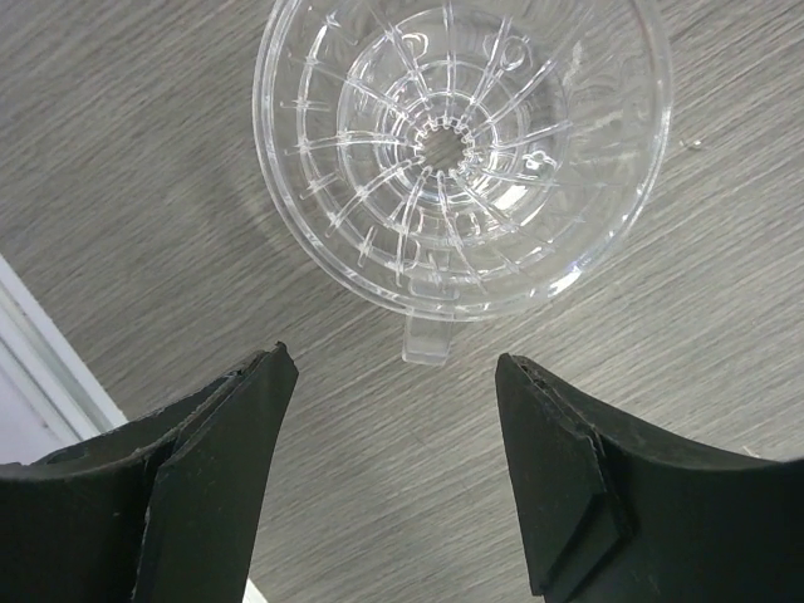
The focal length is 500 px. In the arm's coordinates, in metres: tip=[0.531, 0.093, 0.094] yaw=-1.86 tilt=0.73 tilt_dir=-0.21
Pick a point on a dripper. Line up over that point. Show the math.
Dripper: at (462, 138)
Going straight down, the gripper lands at: (404, 320)
Gap right in the picture ≈ 0.024 m
Gap up in the picture ≈ 0.077 m
Picture right, in the arm's axes = (cos(yaw), sin(yaw)) = (cos(-1.86), sin(-1.86)) = (-0.285, -0.958)
Picture up, in the arm's axes = (-sin(yaw), cos(yaw)) = (0.958, -0.285)
Move = gap right * picture right + gap up * picture up = 0.024 * (-0.285, -0.958) + 0.077 * (0.958, -0.285) = (0.067, -0.045) m
Goal = tip + move = (0.531, 0.093) + (0.067, -0.045) = (0.598, 0.048) m
Length of the move = sqrt(0.067^2 + (-0.045)^2) = 0.081 m
Already lined up (within 0.02 m)? 0.081 >= 0.02, so no
